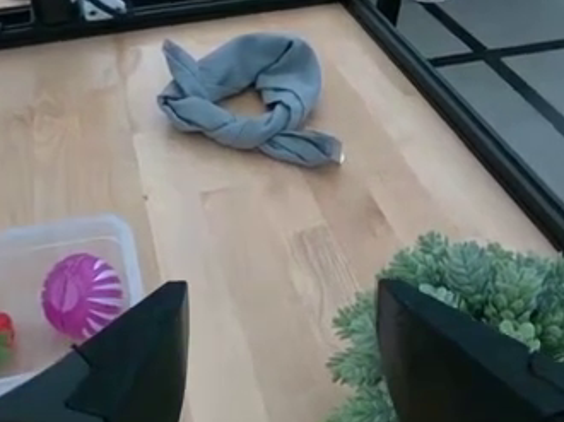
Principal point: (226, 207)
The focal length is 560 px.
Taking the point where the gripper's fingers meet when closed as the origin, give the x, y, z location of the spiky green plant in inches along the camera axes, x forward, y left, z up. [4.8, -4.6, -0.7]
